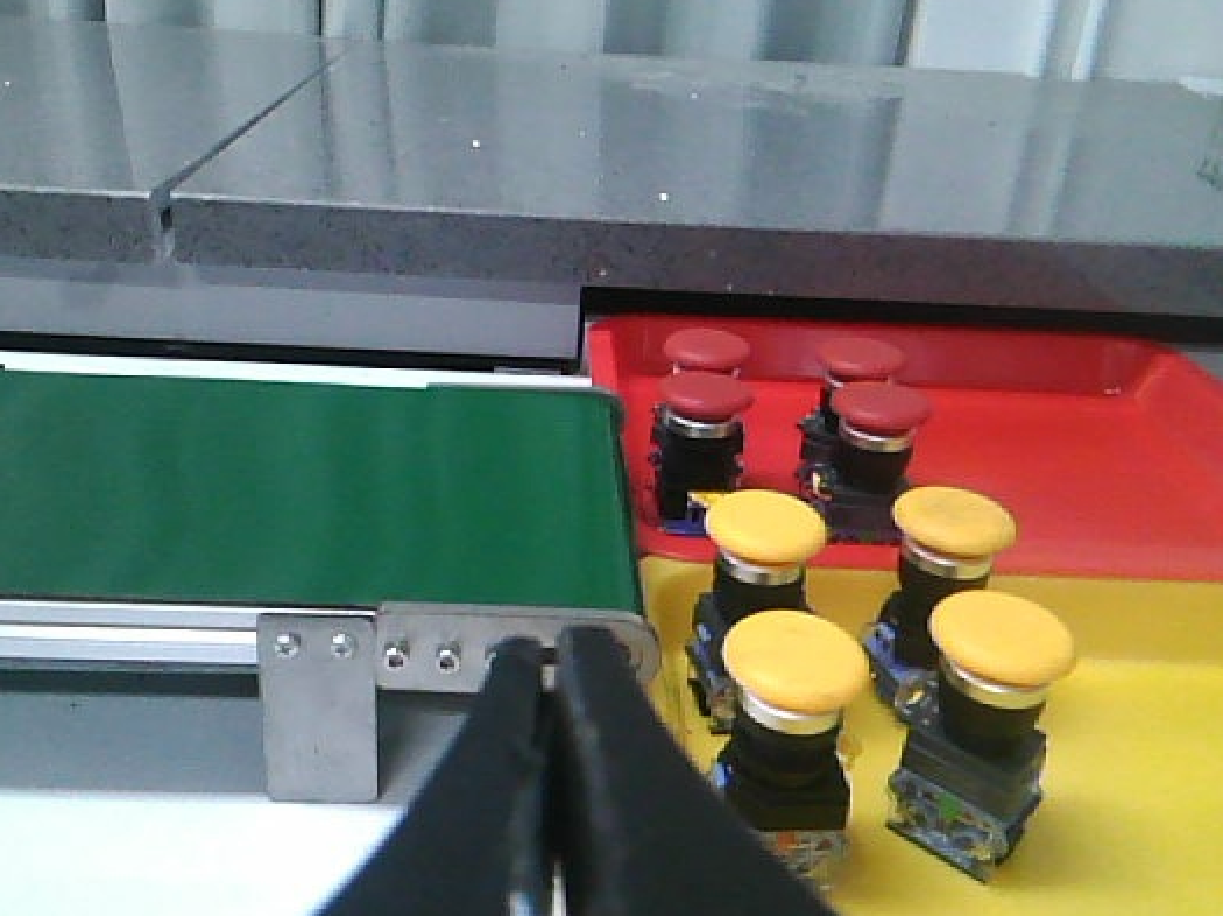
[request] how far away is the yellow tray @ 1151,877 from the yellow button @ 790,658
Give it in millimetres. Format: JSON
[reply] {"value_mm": 135}
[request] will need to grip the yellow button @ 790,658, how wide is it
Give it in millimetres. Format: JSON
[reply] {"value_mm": 36}
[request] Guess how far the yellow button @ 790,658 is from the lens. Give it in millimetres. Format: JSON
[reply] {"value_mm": 304}
